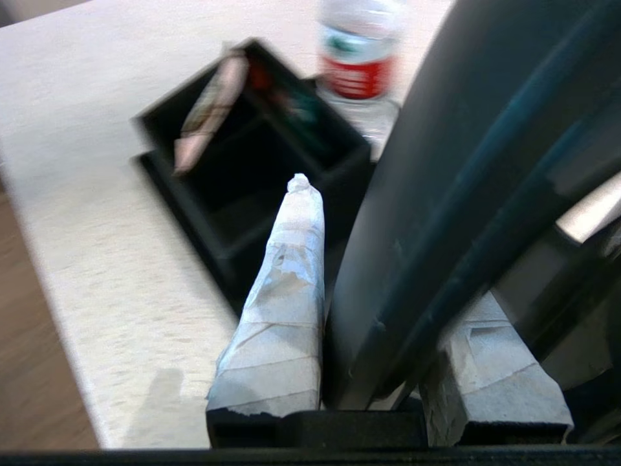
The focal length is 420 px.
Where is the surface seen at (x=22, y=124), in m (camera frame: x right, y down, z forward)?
(-0.308, -0.116, 0.453)

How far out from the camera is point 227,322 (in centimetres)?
30.1

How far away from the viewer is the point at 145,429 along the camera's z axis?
0.262 metres

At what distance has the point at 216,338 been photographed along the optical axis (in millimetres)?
295

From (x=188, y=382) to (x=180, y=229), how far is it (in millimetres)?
123

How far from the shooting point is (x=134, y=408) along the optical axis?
270 mm

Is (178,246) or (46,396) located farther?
(46,396)

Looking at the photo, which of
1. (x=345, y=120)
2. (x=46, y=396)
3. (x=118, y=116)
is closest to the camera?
(x=345, y=120)

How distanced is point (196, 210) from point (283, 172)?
0.256 feet

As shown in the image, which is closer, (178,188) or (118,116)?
(178,188)

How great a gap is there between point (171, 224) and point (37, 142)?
0.199 meters

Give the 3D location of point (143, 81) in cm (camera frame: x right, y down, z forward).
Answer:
(-19.2, -17.5, 48.8)

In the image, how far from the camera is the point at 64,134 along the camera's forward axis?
0.439 meters

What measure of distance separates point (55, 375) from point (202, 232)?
1010 millimetres

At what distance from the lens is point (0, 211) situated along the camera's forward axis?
4.507 ft

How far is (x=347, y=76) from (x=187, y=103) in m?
0.134

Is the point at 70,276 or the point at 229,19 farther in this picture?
the point at 229,19

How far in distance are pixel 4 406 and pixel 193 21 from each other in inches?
39.56

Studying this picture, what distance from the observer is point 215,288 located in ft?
1.033

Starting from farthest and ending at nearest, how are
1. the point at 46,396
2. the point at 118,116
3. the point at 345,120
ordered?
the point at 46,396 > the point at 118,116 > the point at 345,120

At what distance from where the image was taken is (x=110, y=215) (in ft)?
1.210

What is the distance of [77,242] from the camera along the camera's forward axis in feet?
1.159

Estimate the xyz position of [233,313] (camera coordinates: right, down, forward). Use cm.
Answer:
(-5.5, 5.8, 30.1)
